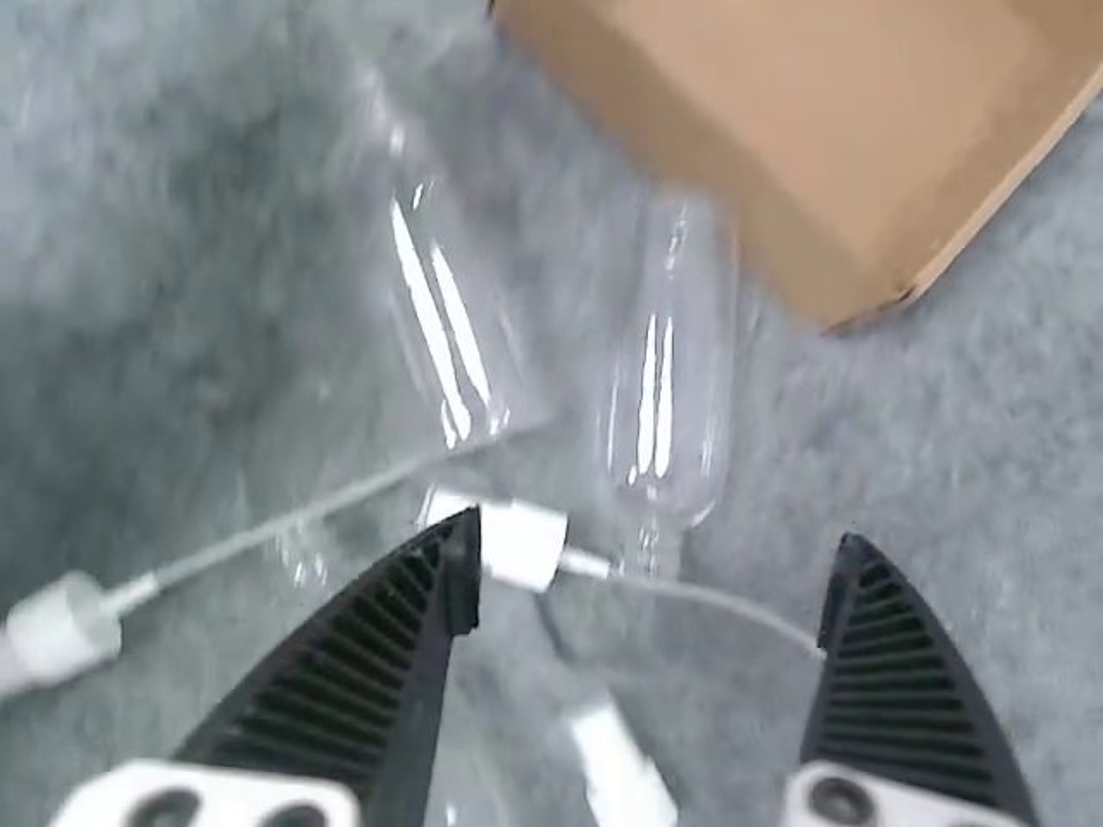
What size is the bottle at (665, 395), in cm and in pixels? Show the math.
Actual size ≈ 12.3 cm
Edges: (656, 576), (676, 192)
Size in the image = √((676 - 656)² + (576 - 192)²) = 385 px
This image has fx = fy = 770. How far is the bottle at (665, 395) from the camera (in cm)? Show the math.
Depth = focal length × actual size / size in the image = 770 × 12.3 / 385 = 24.6 cm
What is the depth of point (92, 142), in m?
0.227
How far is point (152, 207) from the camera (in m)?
0.227
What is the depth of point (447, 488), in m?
0.234
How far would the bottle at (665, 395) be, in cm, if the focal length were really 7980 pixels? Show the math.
Depth = focal length × actual size / size in the image = 7980 × 12.3 / 385 = 254.9 cm
